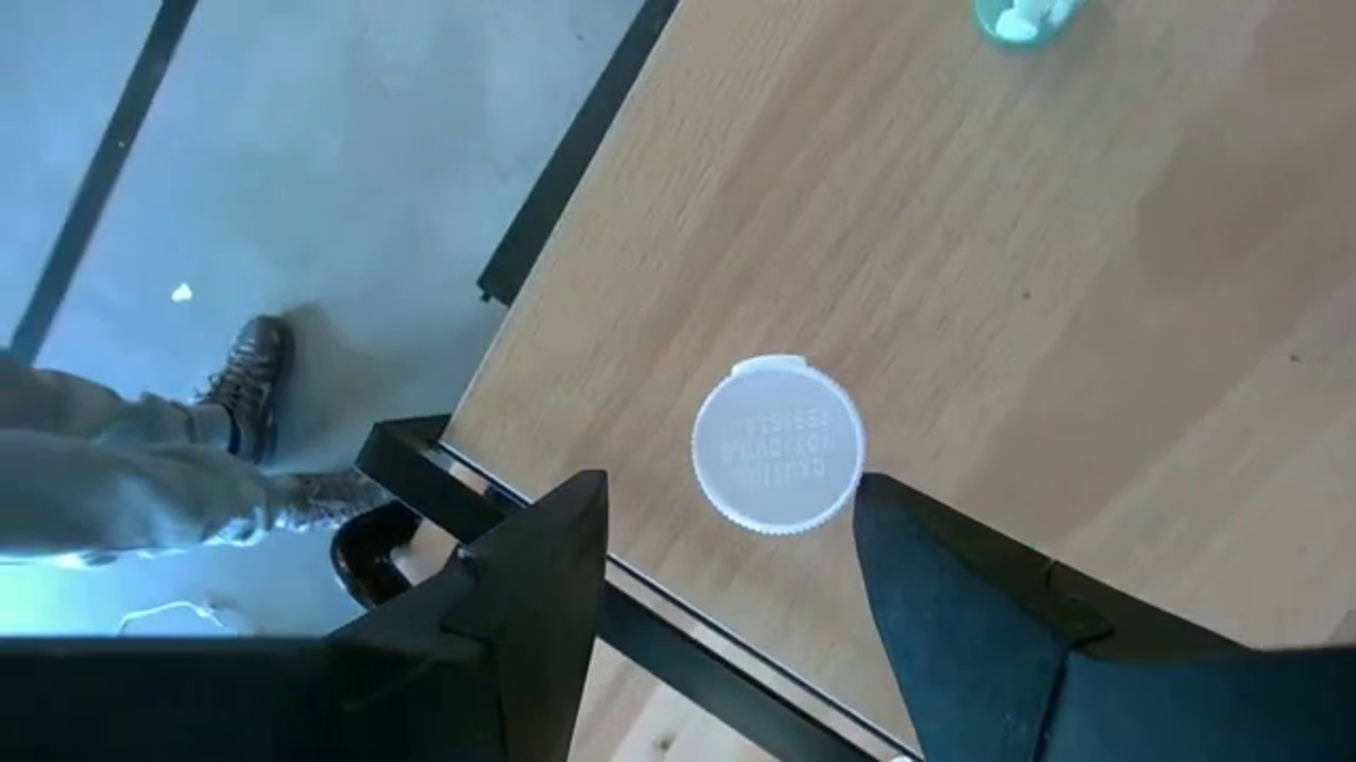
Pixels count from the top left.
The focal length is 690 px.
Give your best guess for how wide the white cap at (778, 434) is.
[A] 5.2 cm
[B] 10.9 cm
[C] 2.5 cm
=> [C]
